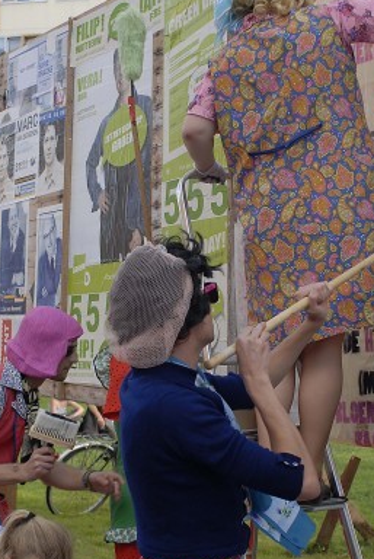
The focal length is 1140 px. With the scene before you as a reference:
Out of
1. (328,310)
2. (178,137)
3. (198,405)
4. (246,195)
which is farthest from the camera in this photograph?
(178,137)

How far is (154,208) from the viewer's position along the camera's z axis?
19.9 ft

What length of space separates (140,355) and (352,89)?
4.68 feet

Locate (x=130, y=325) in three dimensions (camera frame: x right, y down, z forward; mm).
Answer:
(-131, 106, 2626)

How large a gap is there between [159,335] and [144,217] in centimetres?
319

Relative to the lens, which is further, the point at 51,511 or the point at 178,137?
the point at 51,511

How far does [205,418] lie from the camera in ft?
8.14

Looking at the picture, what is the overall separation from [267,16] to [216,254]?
5.78 ft

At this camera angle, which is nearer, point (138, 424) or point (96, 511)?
point (138, 424)

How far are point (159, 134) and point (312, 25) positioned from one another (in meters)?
2.51

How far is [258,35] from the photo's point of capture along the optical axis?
3.61 meters

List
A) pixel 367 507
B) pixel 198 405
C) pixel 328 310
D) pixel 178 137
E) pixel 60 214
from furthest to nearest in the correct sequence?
1. pixel 367 507
2. pixel 60 214
3. pixel 178 137
4. pixel 328 310
5. pixel 198 405

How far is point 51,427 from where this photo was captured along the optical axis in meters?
3.40

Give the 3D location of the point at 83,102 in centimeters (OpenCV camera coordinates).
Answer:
(-62, -107, 695)

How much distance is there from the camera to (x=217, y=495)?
8.46ft

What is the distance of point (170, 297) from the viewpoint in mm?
2622

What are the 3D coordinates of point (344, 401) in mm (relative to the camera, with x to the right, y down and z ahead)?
(600, 464, 4314)

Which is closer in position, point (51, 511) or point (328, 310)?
point (328, 310)

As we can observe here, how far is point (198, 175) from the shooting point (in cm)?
417

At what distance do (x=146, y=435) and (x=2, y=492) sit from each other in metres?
1.70

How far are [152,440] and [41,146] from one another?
5190 mm

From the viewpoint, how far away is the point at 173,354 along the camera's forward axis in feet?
8.73

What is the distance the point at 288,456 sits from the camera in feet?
8.24
